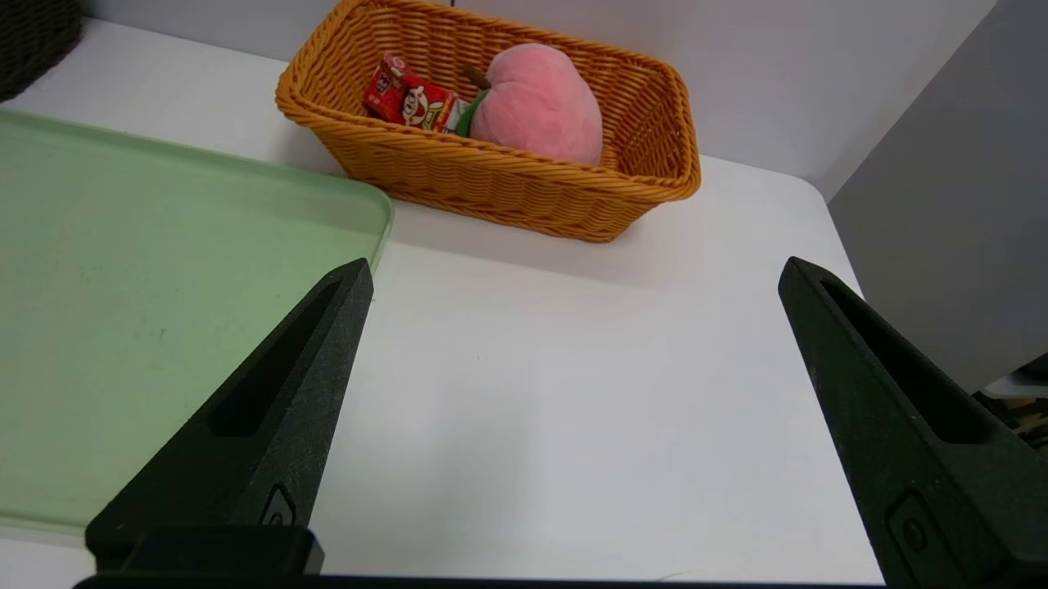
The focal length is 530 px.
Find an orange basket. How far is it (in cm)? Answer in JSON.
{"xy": [511, 186], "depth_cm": 37.7}
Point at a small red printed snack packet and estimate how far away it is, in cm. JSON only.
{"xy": [409, 101], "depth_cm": 41.6}
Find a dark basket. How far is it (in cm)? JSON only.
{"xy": [34, 35], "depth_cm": 41.7}
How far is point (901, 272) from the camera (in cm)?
66.9
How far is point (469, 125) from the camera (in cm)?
41.2
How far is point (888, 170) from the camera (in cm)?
57.5
